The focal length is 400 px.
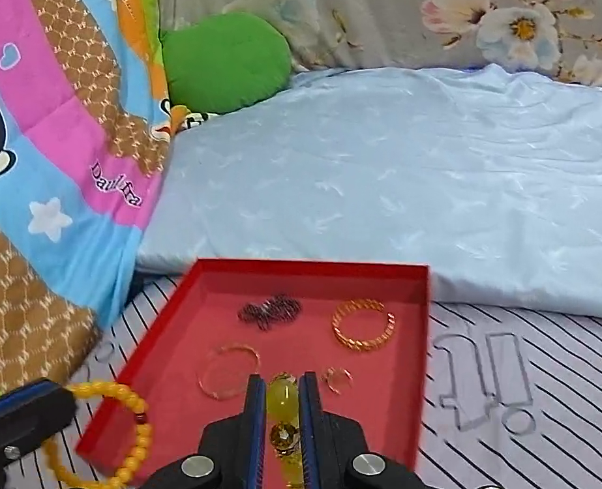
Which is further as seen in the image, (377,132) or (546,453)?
(377,132)

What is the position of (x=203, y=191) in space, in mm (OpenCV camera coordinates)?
(-141, -79, 576)

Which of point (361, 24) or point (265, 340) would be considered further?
point (361, 24)

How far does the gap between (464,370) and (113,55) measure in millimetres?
719

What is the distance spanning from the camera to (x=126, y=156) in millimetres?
607

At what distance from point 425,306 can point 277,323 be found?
0.145 m

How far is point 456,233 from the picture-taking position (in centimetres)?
41.3

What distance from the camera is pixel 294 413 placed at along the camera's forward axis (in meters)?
0.119

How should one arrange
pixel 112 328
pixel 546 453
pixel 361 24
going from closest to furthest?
pixel 546 453 < pixel 112 328 < pixel 361 24

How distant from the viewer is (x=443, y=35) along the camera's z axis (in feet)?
2.938

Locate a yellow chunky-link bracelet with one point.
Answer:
[289, 450]

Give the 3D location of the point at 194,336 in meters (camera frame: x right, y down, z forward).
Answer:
(-0.108, 0.092, 0.392)

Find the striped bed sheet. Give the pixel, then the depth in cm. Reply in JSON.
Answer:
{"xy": [575, 437], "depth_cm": 23.1}

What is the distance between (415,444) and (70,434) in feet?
0.994

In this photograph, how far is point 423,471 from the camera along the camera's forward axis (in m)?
0.243

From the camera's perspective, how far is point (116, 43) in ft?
2.049

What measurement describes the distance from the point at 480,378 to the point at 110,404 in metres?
0.306

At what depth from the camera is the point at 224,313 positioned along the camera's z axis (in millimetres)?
414

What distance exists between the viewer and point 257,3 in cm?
96.8
